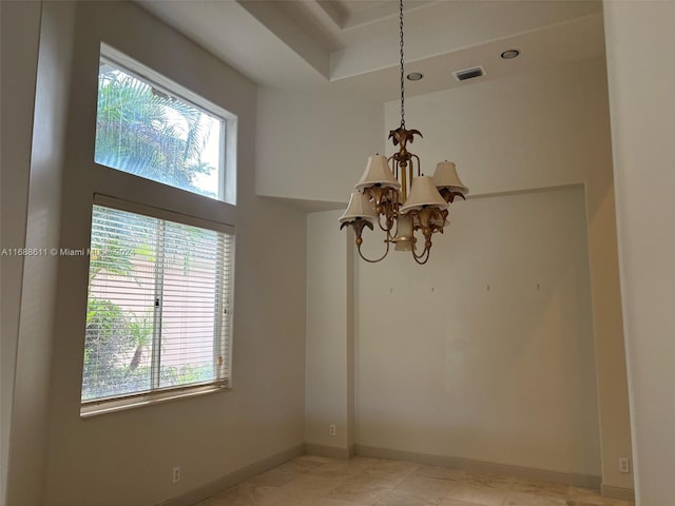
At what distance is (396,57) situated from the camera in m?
4.22

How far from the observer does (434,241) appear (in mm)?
4906

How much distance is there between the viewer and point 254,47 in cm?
404

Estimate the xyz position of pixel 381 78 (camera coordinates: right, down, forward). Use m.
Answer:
(0.41, -1.63, 4.46)

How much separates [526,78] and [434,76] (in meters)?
0.85

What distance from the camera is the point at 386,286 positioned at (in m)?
5.11

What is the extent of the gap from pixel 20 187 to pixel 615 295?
4.15 m

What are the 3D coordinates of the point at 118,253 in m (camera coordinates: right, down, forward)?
(-1.50, 0.00, 3.29)

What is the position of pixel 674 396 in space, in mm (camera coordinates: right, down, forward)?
(648, 277, 922)

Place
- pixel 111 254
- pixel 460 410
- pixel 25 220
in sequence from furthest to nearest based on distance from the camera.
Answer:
pixel 460 410, pixel 111 254, pixel 25 220

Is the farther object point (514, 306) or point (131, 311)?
point (514, 306)

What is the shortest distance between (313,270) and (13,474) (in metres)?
3.52

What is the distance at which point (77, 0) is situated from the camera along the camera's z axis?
9.96ft

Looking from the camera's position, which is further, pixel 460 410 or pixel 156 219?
pixel 460 410

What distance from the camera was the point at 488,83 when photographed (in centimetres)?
455

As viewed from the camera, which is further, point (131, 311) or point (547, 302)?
point (547, 302)

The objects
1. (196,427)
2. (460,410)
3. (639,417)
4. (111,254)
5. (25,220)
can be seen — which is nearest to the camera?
(639,417)

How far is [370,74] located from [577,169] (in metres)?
2.01

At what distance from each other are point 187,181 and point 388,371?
9.01ft

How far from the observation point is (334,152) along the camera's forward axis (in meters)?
4.92

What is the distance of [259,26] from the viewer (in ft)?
12.2

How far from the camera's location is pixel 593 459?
407 centimetres

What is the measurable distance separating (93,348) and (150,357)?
49 cm
